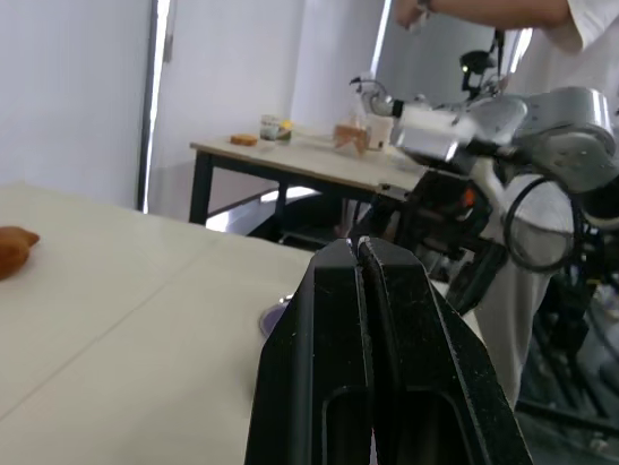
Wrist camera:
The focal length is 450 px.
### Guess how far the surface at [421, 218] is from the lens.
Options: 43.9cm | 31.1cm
31.1cm

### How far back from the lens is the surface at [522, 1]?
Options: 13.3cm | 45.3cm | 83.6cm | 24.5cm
83.6cm

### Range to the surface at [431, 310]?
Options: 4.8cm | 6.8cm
6.8cm

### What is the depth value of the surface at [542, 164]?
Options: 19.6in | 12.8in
12.8in

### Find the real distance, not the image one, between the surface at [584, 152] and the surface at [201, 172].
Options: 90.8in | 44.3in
44.3in

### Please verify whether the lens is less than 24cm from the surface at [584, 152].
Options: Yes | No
No

